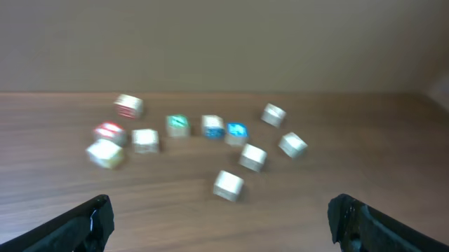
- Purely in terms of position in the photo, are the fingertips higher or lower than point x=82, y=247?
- In the photo, the fingertips appear higher than point x=82, y=247.
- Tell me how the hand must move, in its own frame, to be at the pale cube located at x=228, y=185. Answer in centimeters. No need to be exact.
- The gripper should go 1 centimeter to the right, 16 centimeters down and 20 centimeters forward.
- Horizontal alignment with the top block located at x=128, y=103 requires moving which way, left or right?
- The answer is left.
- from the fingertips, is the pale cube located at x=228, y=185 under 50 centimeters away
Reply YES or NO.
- YES.
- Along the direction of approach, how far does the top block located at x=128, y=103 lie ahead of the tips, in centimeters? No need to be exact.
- The top block located at x=128, y=103: 34 centimeters.
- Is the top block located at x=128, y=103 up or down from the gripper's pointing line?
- In gripper coordinates, pointing straight at the top block located at x=128, y=103 requires the gripper to move down.
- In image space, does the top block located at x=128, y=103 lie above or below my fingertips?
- The top block located at x=128, y=103 appears above the fingertips in the frame.
